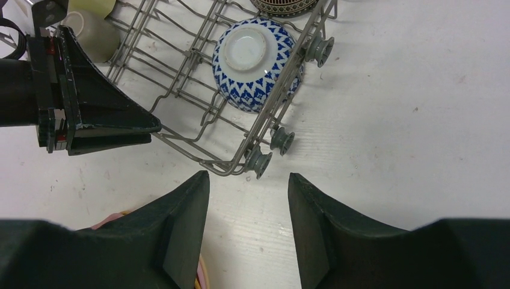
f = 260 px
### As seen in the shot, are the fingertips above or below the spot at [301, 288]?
Above

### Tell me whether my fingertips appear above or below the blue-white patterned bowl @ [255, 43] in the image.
Below

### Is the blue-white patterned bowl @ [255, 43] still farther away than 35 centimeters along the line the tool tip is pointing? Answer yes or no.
No

